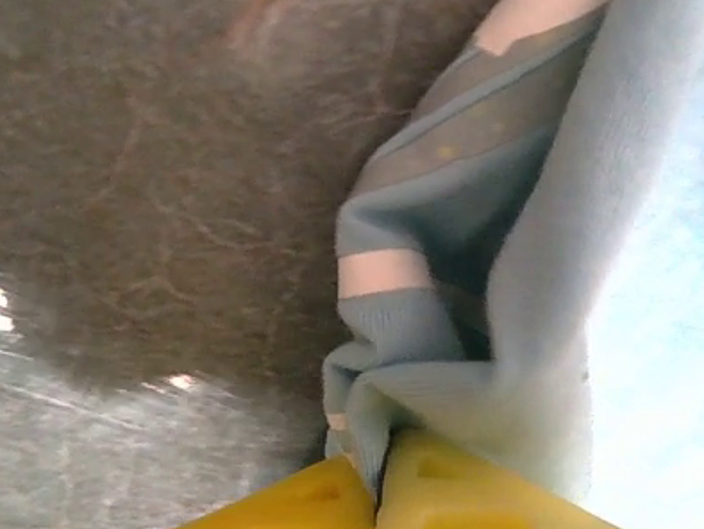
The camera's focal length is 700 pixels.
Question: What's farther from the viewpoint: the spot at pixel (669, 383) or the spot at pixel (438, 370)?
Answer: spot at pixel (669, 383)

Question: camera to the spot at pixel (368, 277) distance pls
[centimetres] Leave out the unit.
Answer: 8.2

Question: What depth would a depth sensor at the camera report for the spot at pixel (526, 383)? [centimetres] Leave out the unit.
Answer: 8.6

